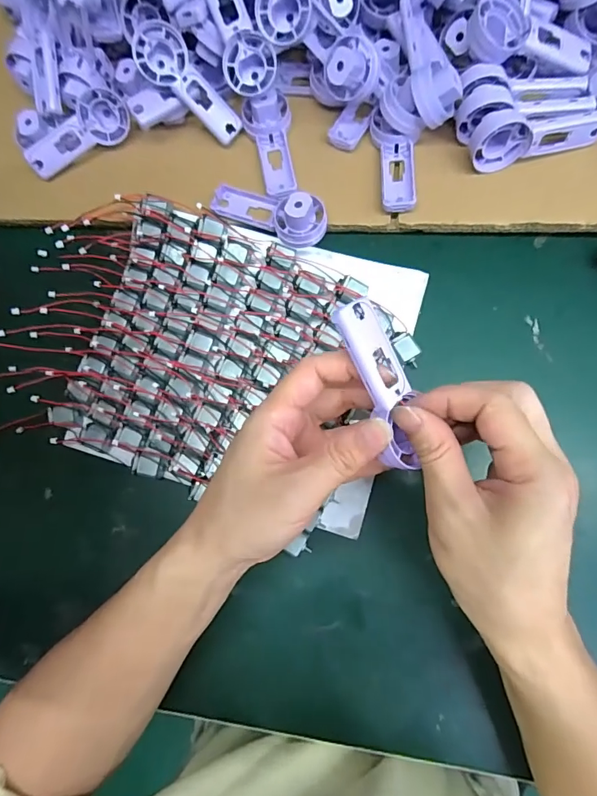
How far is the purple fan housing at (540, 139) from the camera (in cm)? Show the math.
Endpoints: (468, 148), (596, 112)
True size ~ 9.7 cm
Size in the image = sqrt((596 - 468)**2 + (148 - 112)**2) = 133 px
Focal length ~ 430 px
Depth = focal length * true size / size in the image = 430 * 9.7 / 133 = 31.4 cm
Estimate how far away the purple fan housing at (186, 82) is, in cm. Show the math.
Endpoints: (140, 23), (225, 145)
True size ~ 11.8 cm
Size in the image = sqrt((225 - 140)**2 + (145 - 23)**2) = 149 px
Depth = focal length * true size / size in the image = 430 * 11.8 / 149 = 34.1 cm
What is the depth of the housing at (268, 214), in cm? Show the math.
Endpoints: (220, 186), (325, 233)
True size ~ 8.9 cm
Size in the image = sqrt((325 - 220)**2 + (233 - 186)**2) = 115 px
Depth = focal length * true size / size in the image = 430 * 8.9 / 115 = 33.3 cm
